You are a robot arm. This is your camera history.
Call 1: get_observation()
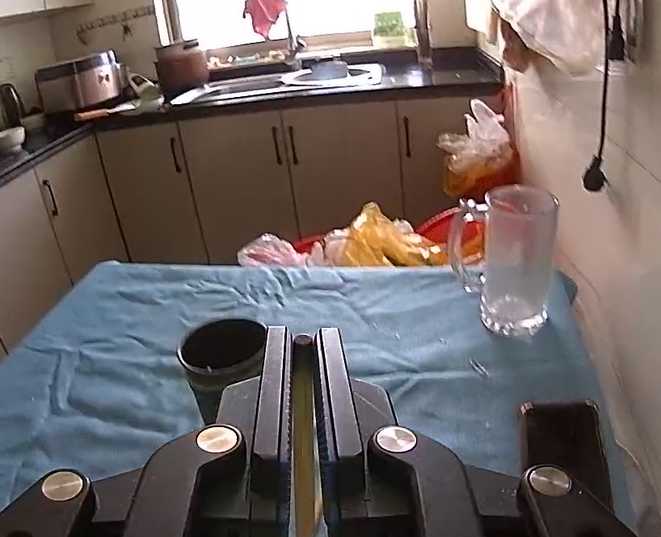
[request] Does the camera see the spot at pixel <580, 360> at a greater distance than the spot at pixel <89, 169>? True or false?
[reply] False
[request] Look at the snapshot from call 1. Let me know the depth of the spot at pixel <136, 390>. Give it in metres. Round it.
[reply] 0.51 m
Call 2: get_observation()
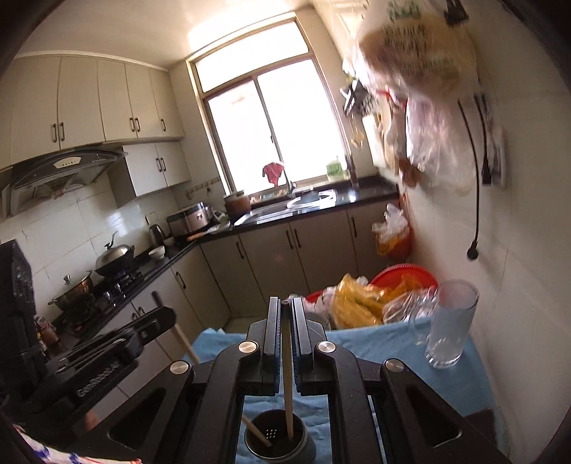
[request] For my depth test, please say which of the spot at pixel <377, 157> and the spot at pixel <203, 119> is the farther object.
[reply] The spot at pixel <203, 119>
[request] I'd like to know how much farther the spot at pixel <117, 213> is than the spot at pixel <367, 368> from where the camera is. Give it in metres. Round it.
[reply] 1.33 m
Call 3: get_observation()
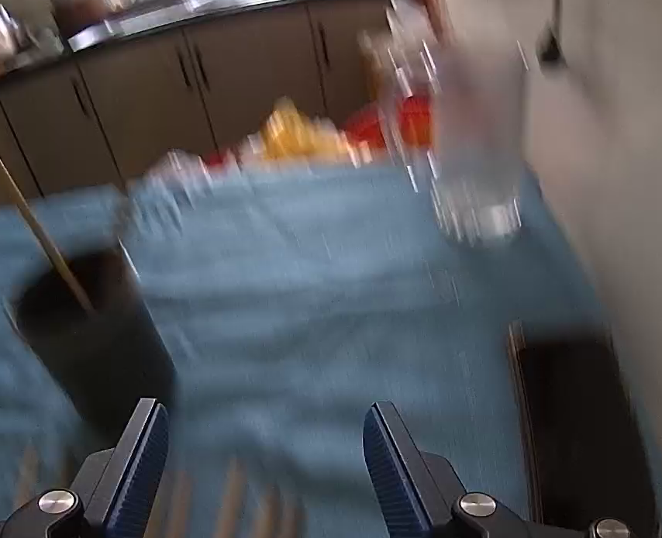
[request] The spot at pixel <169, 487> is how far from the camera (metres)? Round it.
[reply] 0.25 m
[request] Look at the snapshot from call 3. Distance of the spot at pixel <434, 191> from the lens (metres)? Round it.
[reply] 0.42 m
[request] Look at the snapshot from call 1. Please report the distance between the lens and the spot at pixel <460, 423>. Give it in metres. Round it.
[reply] 0.44 m
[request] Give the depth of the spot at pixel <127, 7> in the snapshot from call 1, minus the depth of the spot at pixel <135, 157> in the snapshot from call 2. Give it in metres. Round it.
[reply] 0.58 m
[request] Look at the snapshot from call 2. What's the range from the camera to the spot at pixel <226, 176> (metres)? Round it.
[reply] 1.99 m
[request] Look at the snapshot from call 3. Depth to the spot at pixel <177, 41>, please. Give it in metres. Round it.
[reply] 1.24 m
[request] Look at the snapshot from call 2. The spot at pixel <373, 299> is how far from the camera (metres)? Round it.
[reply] 0.75 m
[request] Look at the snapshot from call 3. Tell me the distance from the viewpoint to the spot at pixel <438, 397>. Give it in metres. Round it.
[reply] 0.28 m
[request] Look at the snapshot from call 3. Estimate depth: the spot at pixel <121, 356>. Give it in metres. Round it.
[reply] 0.25 m
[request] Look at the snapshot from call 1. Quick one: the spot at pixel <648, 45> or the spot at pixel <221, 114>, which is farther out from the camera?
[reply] The spot at pixel <221, 114>
